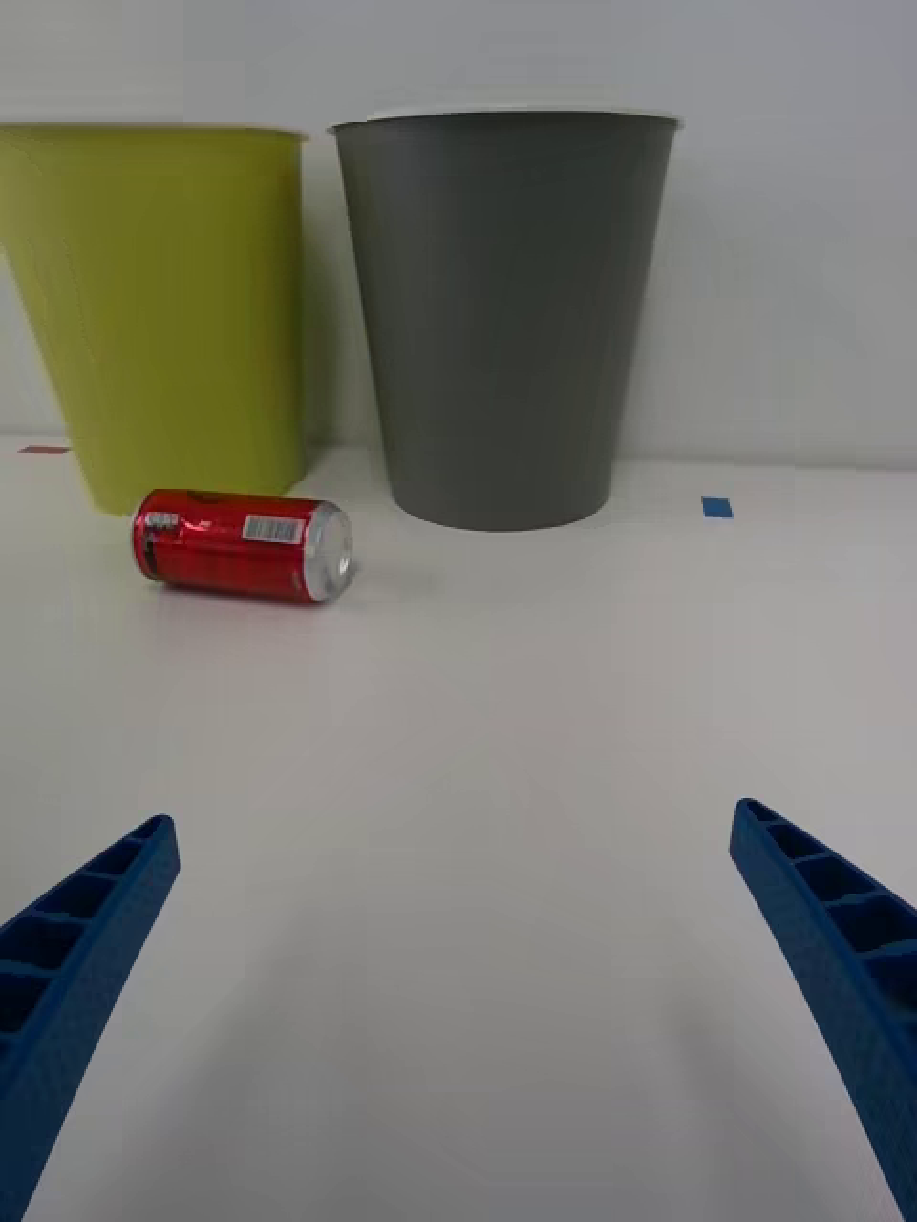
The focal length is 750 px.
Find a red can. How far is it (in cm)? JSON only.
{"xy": [291, 548], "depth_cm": 36.9}
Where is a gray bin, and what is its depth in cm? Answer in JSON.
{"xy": [501, 294], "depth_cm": 40.4}
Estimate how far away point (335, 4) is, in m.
0.486
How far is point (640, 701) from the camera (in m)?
0.319
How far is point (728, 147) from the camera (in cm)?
50.0
